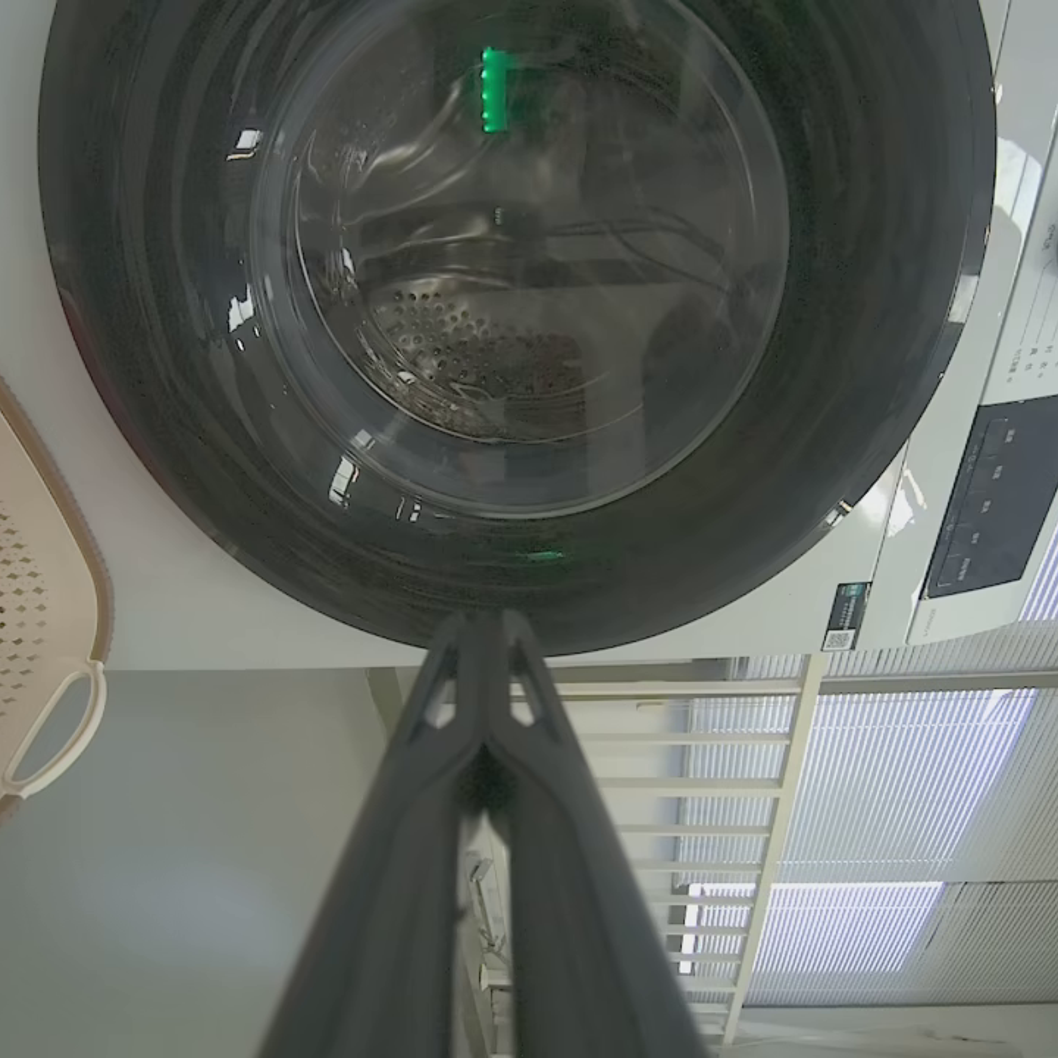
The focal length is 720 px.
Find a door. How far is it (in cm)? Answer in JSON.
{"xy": [861, 366], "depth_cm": 40.2}
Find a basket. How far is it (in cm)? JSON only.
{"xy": [25, 440], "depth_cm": 49.2}
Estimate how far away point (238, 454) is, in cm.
46.2
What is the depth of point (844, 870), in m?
2.246
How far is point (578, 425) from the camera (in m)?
0.484
